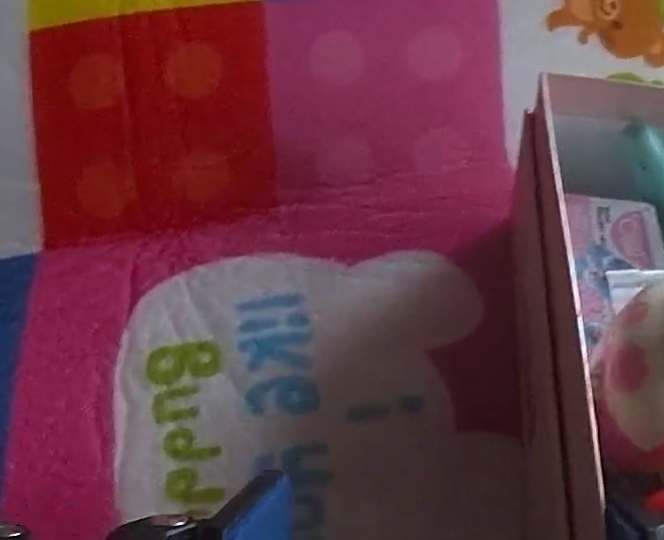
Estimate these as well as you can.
Q1. Compared with the point at (558, 133), is the point at (78, 536) farther from the camera? Write 1 for yes and 0 for no.
A1. 0

Q2. i need the depth for the point at (438, 249)
A2. about 275 mm

Q3. What depth does the camera see the point at (402, 108) at?
A3. about 302 mm

Q4. How far does the point at (655, 40) sit from the point at (78, 536)?
A4. about 309 mm

